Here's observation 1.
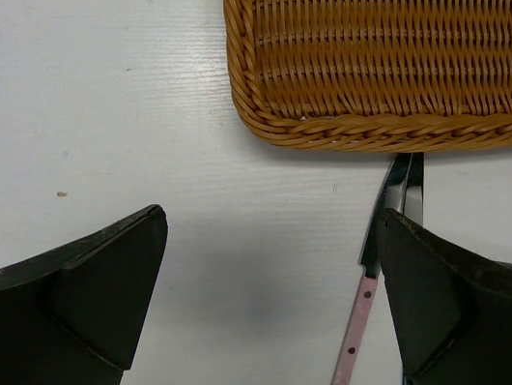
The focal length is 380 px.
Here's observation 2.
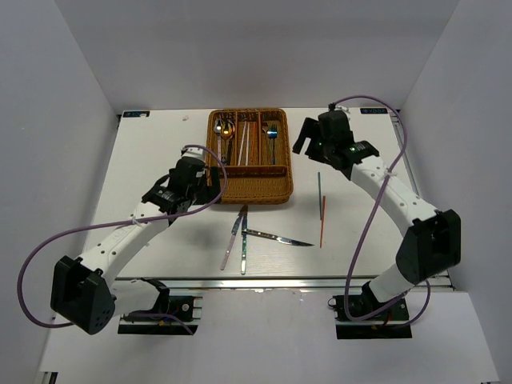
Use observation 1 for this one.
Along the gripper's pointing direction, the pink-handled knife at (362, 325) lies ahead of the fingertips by 0.013 m.
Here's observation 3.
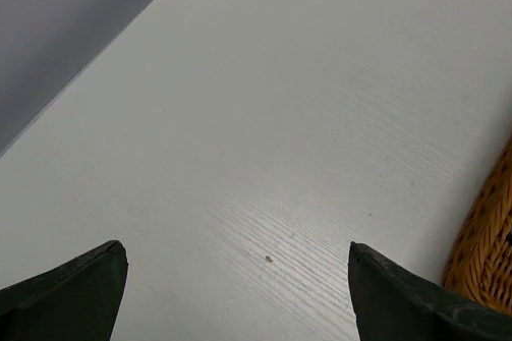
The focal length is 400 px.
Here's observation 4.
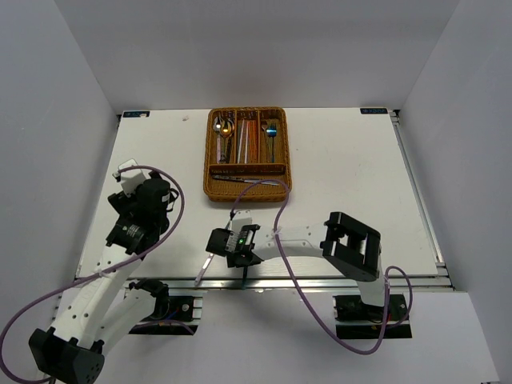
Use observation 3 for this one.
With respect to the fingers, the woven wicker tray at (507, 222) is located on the right.
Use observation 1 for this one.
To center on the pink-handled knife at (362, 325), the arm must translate right.
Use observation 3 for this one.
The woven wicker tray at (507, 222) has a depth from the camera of 0.301 m.
